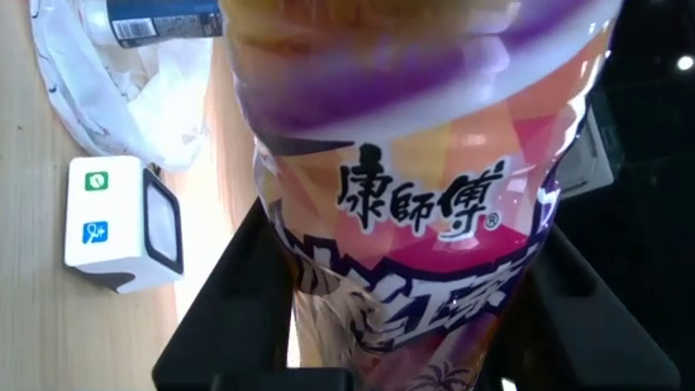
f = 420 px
<question>i need the depth for the scanner at x=123, y=220</question>
<answer>345mm</answer>
<question>i need the depth for the bottle at x=414, y=152</question>
<answer>61mm</answer>
<question>i need the depth for the surface at x=201, y=98</question>
<answer>609mm</answer>
<question>i need the depth for the surface at x=57, y=270</question>
<answer>322mm</answer>
<question>i need the depth for the surface at x=50, y=297</question>
<answer>305mm</answer>
<question>i need the depth for the surface at x=152, y=108</question>
<answer>548mm</answer>
